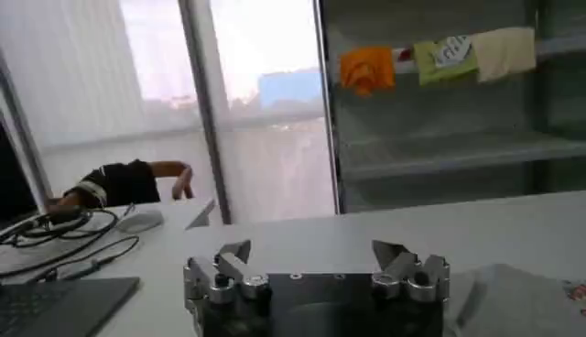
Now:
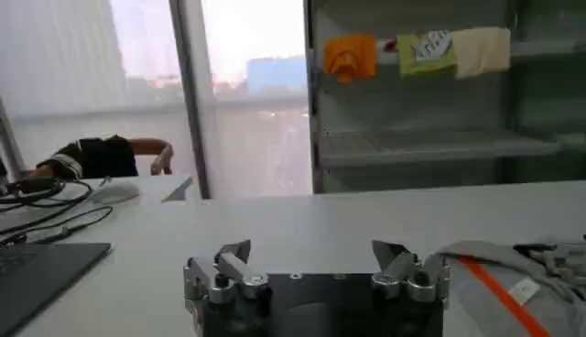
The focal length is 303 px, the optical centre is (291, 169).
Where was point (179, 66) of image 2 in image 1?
[194, 85]
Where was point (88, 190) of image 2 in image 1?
[114, 218]
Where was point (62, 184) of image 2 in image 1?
[89, 214]
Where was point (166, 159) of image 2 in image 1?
[186, 181]
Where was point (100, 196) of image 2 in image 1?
[125, 225]
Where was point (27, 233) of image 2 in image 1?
[58, 269]
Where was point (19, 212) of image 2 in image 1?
[49, 246]
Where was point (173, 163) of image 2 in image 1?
[193, 184]
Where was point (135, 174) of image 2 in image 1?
[158, 199]
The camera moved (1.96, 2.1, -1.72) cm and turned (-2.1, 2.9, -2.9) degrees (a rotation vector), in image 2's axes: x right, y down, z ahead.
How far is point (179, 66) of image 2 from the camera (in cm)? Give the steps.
Same point in image 1: (194, 85)
Lens distortion: small
Corrected for the turn = (194, 85) rotated by (2.1, -2.9, 2.9) degrees = (180, 66)
Disparity in x = 180 − 179 = 1 px, too small to triangulate
Depth by eye ≈ 170.4 cm
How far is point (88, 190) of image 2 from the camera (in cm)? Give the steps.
Same point in image 1: (114, 218)
Lens distortion: small
Corrected for the turn = (114, 218) rotated by (2.1, -2.9, 2.9) degrees = (92, 198)
Disparity in y = 198 − 190 = 8 px, too small to triangulate
Depth by eye ≈ 76.3 cm
